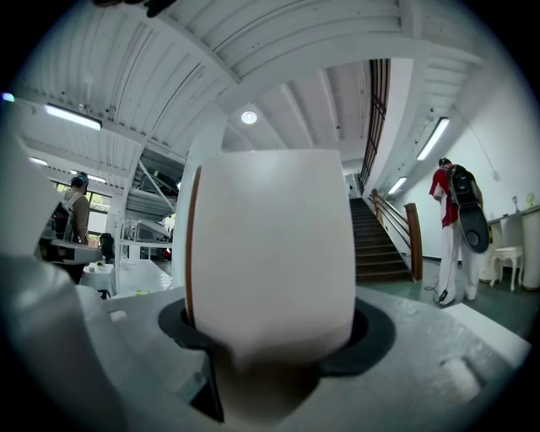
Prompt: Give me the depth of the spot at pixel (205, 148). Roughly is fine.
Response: 1.1 m

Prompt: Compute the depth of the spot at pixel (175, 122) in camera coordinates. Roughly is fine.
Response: 1.5 m

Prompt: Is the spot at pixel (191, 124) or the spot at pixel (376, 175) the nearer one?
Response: The spot at pixel (191, 124)

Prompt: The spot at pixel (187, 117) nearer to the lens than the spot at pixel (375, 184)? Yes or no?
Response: Yes

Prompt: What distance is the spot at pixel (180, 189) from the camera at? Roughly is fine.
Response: 1.0 m

